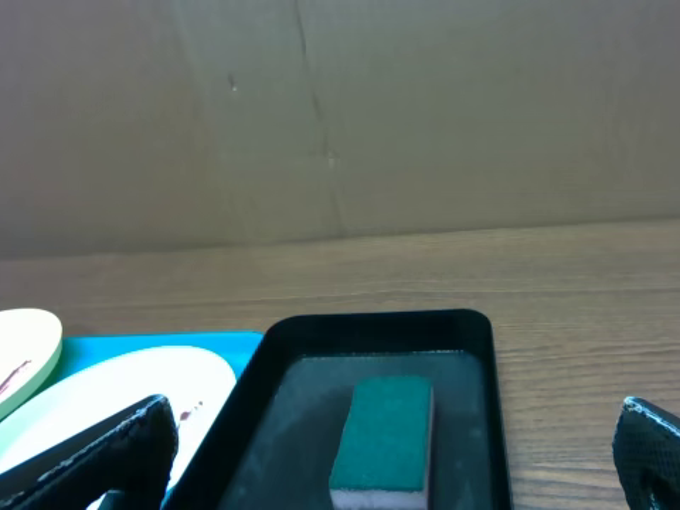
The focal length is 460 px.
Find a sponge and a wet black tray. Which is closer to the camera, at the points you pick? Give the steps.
Sponge: pixel (378, 475), depth ≈ 26.1 cm
Wet black tray: pixel (259, 468), depth ≈ 31.2 cm
Compare the depths: 26.1 < 31.2
Closer: sponge
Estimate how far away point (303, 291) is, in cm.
53.1
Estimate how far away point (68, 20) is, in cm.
55.1
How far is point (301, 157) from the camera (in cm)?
60.0
